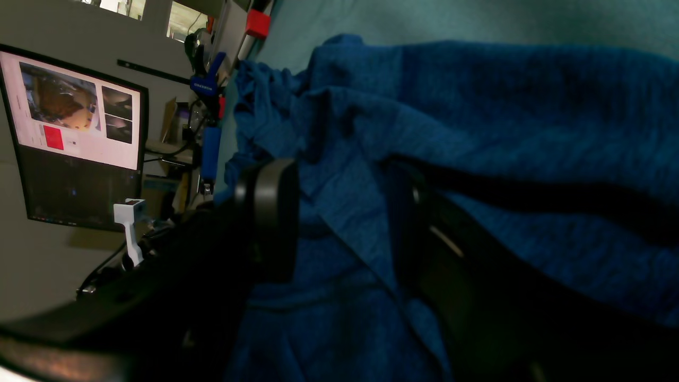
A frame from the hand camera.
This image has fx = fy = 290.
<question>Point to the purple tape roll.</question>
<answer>No purple tape roll visible.</answer>
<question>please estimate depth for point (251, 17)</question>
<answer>~46 centimetres.</answer>
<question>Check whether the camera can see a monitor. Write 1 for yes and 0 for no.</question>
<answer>1</answer>
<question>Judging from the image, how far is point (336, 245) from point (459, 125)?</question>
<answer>~10 centimetres.</answer>
